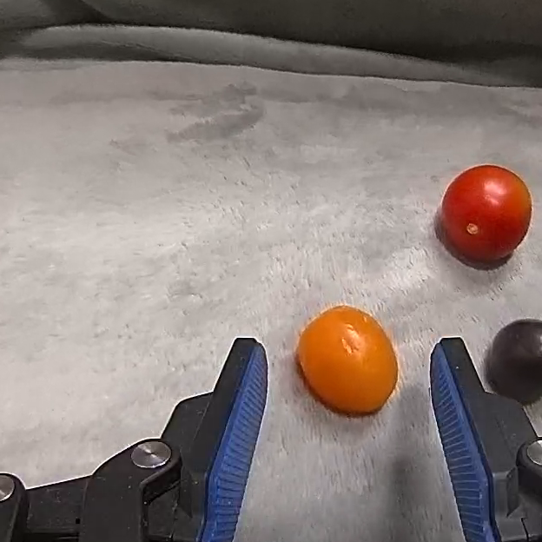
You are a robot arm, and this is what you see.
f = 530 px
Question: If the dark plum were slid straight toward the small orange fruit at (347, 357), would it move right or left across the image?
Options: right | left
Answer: left

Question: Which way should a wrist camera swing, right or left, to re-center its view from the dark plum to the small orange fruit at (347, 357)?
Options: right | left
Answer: left

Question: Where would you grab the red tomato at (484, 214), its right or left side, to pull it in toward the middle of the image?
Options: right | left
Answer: left

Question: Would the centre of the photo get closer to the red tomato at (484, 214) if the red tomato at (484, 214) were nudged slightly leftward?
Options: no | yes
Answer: yes

